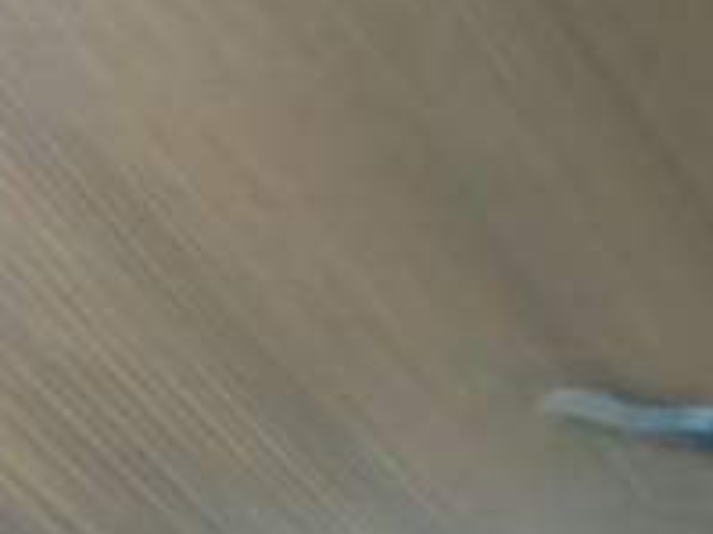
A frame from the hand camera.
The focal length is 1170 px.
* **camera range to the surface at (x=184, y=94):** 21.7 cm
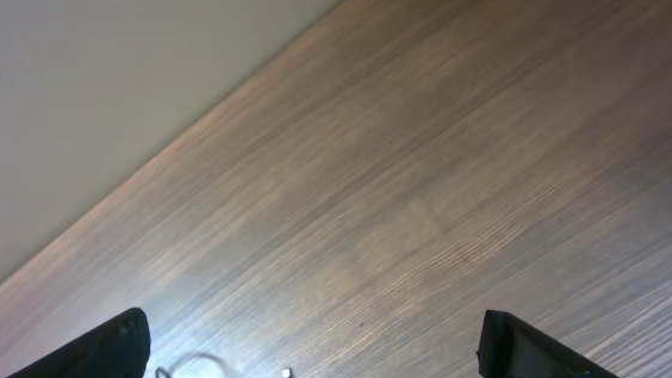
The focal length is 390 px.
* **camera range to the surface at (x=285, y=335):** 44.8 cm
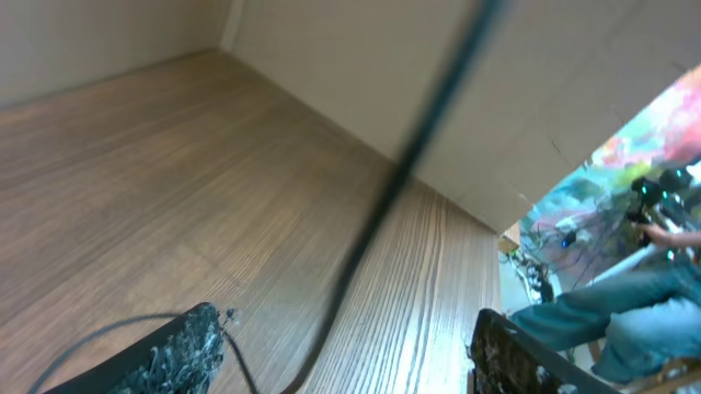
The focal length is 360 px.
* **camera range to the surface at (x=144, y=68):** 63.8 cm
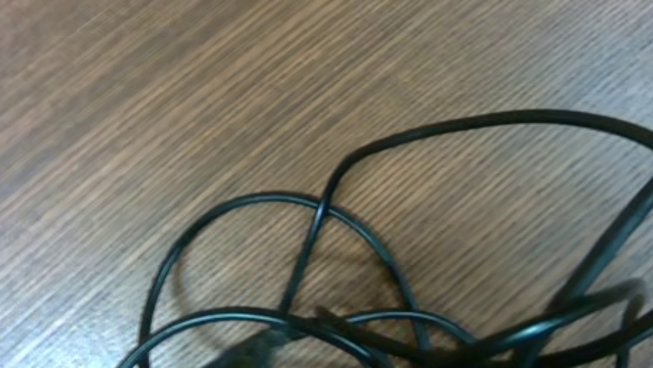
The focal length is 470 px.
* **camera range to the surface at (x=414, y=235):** 15.8 cm
